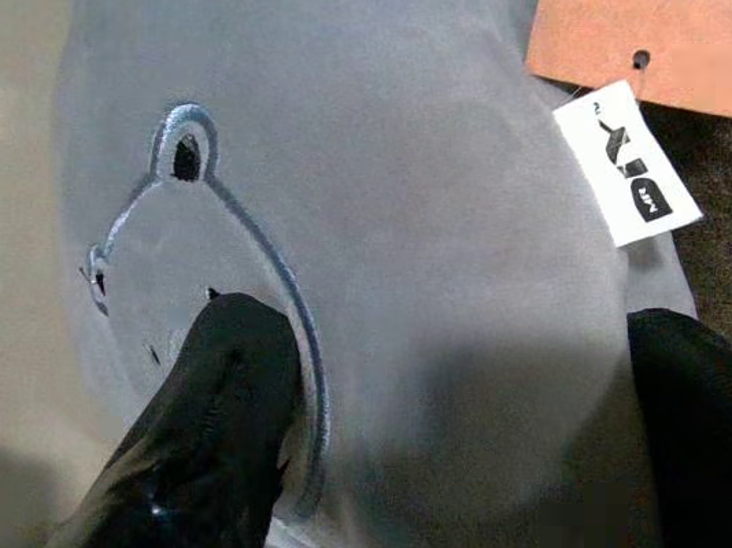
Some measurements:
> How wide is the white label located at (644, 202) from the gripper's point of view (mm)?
12mm.
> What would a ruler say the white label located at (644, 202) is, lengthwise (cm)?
2.5cm.
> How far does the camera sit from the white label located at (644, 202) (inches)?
3.5in.
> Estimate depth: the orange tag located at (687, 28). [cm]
9.0cm.
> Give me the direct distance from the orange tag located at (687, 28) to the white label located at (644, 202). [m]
0.030m.
